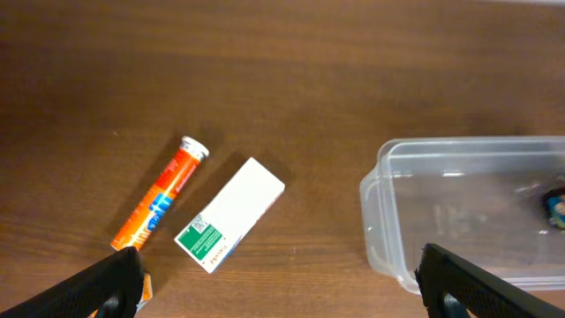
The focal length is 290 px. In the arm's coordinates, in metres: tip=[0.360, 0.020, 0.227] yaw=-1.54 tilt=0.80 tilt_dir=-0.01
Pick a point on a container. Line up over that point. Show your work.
Container: at (454, 190)
Where the gripper would land: (271, 262)
Gap right in the picture: about 0.226 m
Gap up in the picture: about 0.086 m
Picture right, in the arm's axes = (cos(yaw), sin(yaw)) = (cos(-1.54), sin(-1.54)) = (0.031, -1.000)
Picture up, in the arm's axes = (-sin(yaw), cos(yaw)) = (1.000, 0.031)
Move = gap right * picture right + gap up * picture up = 0.226 * (0.031, -1.000) + 0.086 * (1.000, 0.031) = (0.093, -0.223) m
New position = tip + move = (0.360, 0.020) + (0.093, -0.223) = (0.453, -0.203) m
Distance to move = sqrt(0.093^2 + (-0.223)^2) = 0.242 m
Lined up to begin with (within 0.02 m)? 0.242 >= 0.02, so no
